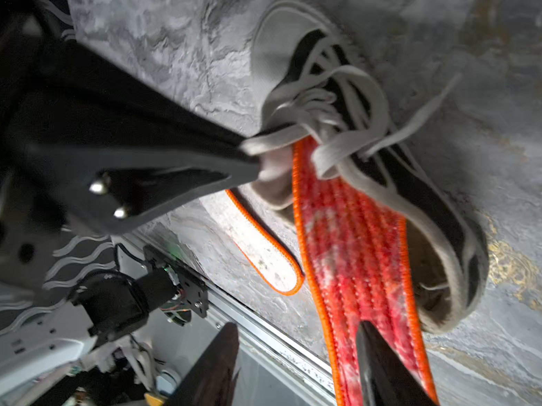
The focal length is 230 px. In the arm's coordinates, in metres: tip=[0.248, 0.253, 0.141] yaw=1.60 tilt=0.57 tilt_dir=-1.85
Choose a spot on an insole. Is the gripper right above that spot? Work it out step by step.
Insole: at (354, 234)
Going straight down, the gripper lands at: (343, 277)
Gap right in the image ≈ 0.001 m
Gap up in the image ≈ 0.021 m
Image right, in the arm's axes = (cos(yaw), sin(yaw)) = (cos(1.60), sin(1.60)) = (-0.029, 1.000)
Image up, in the arm's axes = (-sin(yaw), cos(yaw)) = (-1.000, -0.029)
Move = gap right × image right + gap up × image up = 0.001 × (-0.029, 1.000) + 0.021 × (-1.000, -0.029) = (-0.021, 0.000) m
Goal = tip + move = (0.248, 0.253) + (-0.021, 0.000) = (0.227, 0.253) m
Distance to move = √((-0.021)² + 0.000²) = 0.021 m
Lined up (within 0.02 m)? 0.021 ≥ 0.02, so no
